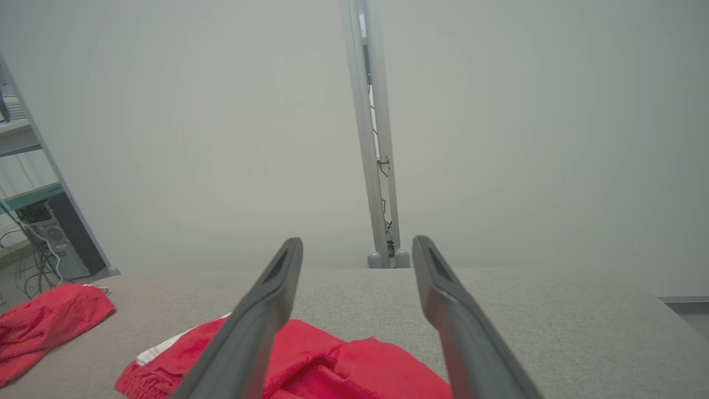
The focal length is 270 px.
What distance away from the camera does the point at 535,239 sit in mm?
651

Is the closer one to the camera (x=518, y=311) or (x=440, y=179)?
(x=518, y=311)

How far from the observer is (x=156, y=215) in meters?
0.813

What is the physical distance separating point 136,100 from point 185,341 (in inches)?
27.48

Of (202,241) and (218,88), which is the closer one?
(218,88)

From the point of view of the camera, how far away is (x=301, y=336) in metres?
0.291

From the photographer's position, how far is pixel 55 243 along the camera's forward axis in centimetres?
130.7

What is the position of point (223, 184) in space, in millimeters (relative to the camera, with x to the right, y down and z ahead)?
(-351, -100, 733)

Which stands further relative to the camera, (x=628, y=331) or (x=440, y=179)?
(x=440, y=179)

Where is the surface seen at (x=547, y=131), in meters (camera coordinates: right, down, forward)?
(0.402, -0.188, 0.554)

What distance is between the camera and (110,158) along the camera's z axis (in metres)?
0.759

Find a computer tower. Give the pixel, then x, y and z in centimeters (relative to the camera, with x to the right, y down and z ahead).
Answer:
[55,239], at (-148.5, 8.6, 129.8)

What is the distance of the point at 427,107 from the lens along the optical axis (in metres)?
0.585

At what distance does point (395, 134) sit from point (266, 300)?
60.2 centimetres

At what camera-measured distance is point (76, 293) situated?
1.335 feet

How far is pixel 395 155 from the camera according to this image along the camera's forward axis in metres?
0.642

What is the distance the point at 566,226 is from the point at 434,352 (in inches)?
21.69

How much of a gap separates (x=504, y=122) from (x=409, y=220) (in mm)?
301
